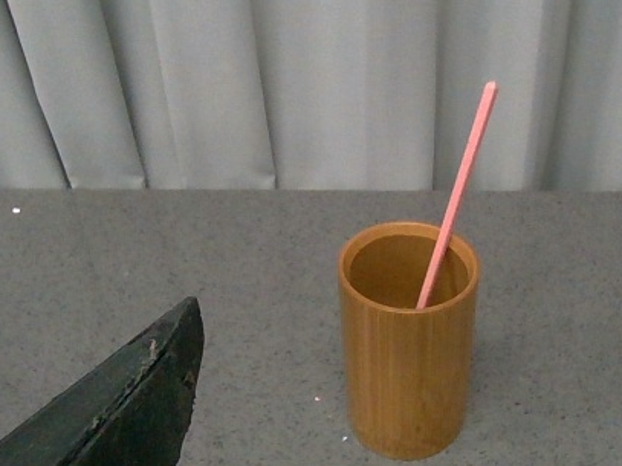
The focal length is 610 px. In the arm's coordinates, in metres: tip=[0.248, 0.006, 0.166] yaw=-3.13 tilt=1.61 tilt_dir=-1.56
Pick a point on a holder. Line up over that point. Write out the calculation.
Holder: pixel (407, 346)
Where the gripper would land: below the picture
Offset right in the picture ≈ -0.004 m
Offset up in the picture ≈ 0.173 m
Picture right, in the arm's axes = (cos(yaw), sin(yaw)) = (cos(-3.13), sin(-3.13)) = (-1.000, -0.012)
Picture up, in the arm's axes = (-sin(yaw), cos(yaw)) = (0.012, -1.000)
Move = offset right · picture right + offset up · picture up = -0.004 · (-1.000, -0.012) + 0.173 · (0.012, -1.000) = (0.006, -0.173) m
New position = tip + move = (0.248, 0.006) + (0.006, -0.173) = (0.254, -0.167) m
Distance to move = √(0.006² + (-0.173)²) = 0.173 m
Lined up to begin with (within 0.02 m)? 0.173 ≥ 0.02, so no
